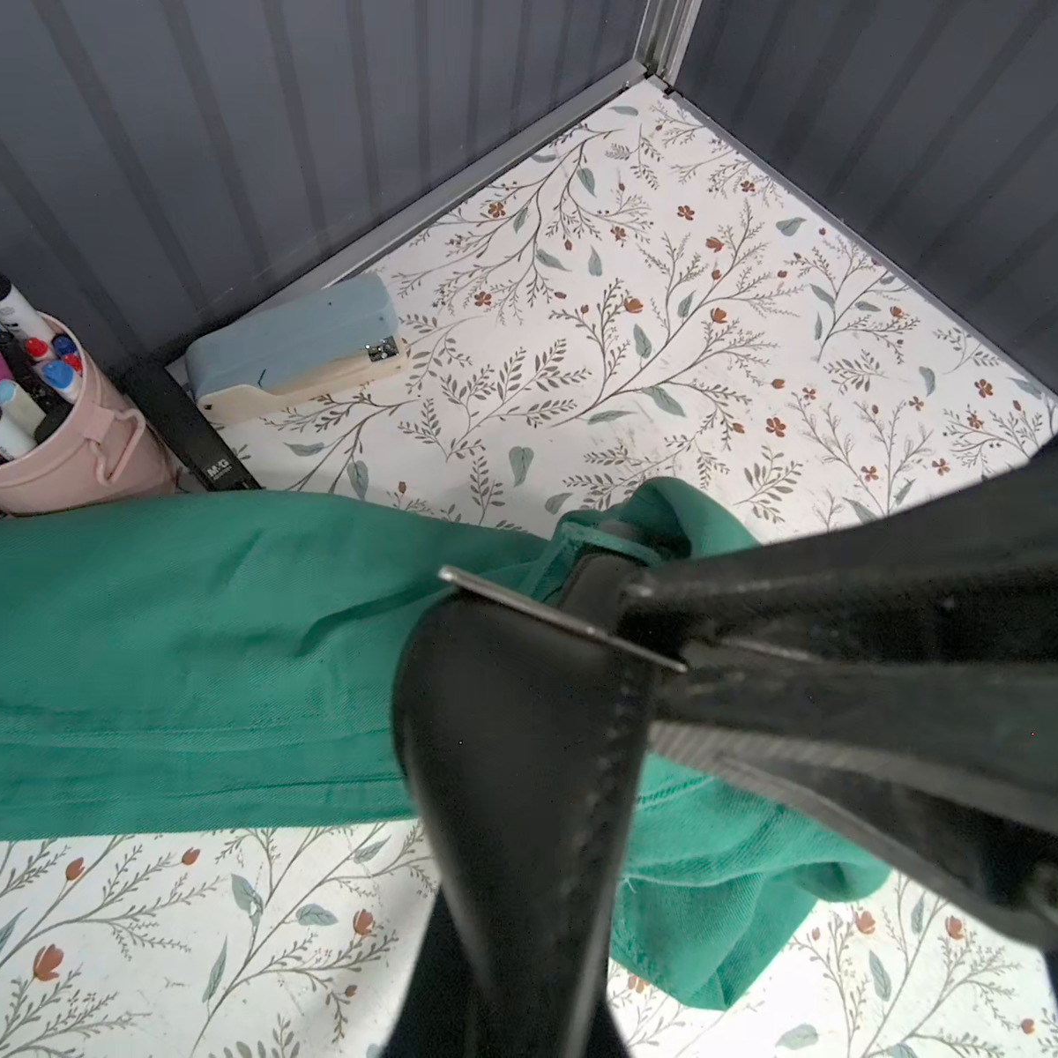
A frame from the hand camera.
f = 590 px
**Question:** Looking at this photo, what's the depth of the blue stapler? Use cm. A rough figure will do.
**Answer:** 40 cm or so.

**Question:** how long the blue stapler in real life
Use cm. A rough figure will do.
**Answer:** close to 14 cm

